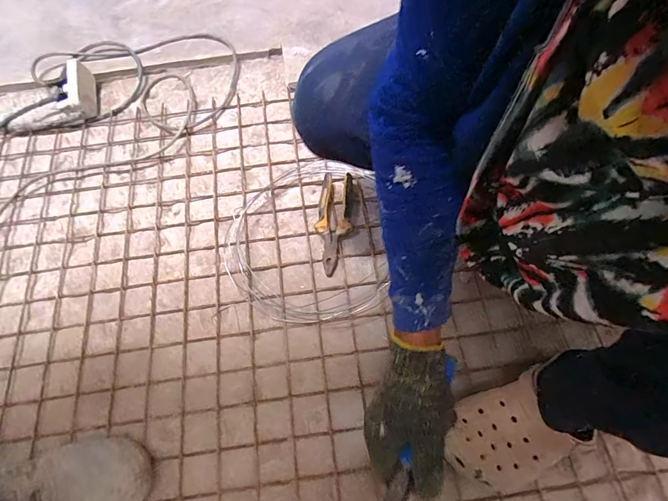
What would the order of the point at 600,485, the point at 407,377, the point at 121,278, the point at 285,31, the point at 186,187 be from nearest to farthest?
the point at 407,377, the point at 600,485, the point at 121,278, the point at 186,187, the point at 285,31

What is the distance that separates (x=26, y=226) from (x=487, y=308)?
86.1 centimetres

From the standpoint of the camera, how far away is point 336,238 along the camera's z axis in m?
0.642

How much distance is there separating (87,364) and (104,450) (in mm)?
153

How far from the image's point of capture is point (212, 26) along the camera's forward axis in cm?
85.8

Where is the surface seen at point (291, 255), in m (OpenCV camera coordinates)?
(-0.077, 0.008, 0.651)

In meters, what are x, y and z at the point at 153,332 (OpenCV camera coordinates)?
(-0.300, 0.136, 0.602)

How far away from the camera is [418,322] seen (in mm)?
356

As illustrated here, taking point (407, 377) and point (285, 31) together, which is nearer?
point (407, 377)

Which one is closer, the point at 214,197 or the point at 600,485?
the point at 600,485

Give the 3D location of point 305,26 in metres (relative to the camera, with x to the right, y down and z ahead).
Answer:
(-0.066, -0.526, 0.854)

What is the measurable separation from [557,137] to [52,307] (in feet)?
2.490

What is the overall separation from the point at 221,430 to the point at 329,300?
0.837 ft

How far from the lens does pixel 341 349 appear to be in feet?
1.924

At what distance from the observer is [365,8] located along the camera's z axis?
86.5cm

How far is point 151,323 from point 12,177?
45.1cm

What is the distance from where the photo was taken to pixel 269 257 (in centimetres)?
65.0

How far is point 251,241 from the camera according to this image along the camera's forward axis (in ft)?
2.176

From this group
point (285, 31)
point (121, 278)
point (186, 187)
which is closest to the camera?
point (121, 278)

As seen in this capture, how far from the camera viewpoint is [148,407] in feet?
1.823

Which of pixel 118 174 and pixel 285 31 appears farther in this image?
pixel 285 31

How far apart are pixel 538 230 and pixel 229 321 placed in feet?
1.598

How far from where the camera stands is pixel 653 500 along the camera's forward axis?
497 millimetres
